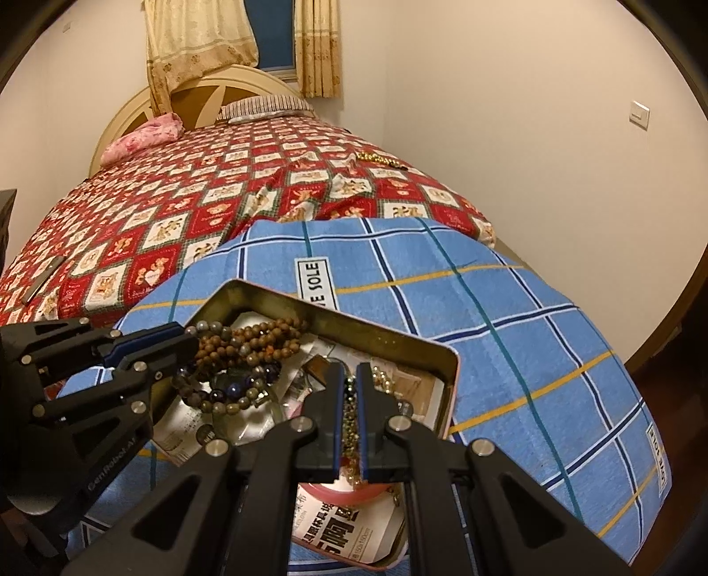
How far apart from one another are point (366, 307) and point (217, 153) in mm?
912

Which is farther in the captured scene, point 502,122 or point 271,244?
point 502,122

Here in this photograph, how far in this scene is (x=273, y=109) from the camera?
4.576 ft

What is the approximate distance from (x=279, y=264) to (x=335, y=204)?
0.546 ft

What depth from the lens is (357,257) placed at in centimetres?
30.4

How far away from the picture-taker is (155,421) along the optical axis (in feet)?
0.54

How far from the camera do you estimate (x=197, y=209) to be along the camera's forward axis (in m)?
0.41

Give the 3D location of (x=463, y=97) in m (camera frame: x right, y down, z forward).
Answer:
(0.664, -1.146, 1.089)

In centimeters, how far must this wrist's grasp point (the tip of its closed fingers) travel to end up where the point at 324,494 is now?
8.3

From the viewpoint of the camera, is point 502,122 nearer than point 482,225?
No

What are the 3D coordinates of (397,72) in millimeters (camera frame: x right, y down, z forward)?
(405, -1787, 1516)

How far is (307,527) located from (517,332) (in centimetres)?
24.2

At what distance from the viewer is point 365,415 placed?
85 millimetres

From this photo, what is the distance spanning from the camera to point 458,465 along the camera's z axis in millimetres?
62

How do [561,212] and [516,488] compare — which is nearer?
[516,488]

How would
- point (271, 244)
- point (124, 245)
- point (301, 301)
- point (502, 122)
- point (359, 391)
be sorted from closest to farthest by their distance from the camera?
point (359, 391)
point (301, 301)
point (271, 244)
point (124, 245)
point (502, 122)

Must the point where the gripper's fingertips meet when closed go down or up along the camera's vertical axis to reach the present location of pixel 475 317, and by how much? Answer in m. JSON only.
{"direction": "up", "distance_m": 0.022}

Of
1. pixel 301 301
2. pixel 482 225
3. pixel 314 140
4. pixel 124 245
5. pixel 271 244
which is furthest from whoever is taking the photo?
pixel 314 140

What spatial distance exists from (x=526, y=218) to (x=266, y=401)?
1340 mm

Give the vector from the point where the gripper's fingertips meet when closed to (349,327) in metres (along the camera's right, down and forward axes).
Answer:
(0.002, -0.018, 0.073)

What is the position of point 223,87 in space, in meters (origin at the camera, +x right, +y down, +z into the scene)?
(-0.898, -1.580, 1.367)

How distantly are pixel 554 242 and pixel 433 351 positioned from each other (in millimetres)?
1177

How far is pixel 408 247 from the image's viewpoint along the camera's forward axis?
31.1 cm

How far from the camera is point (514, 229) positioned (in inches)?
44.61

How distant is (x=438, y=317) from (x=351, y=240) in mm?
140

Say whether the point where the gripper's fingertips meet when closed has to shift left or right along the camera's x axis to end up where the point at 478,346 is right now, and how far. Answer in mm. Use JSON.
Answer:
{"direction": "right", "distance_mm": 118}

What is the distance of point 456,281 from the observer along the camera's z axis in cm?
27.4
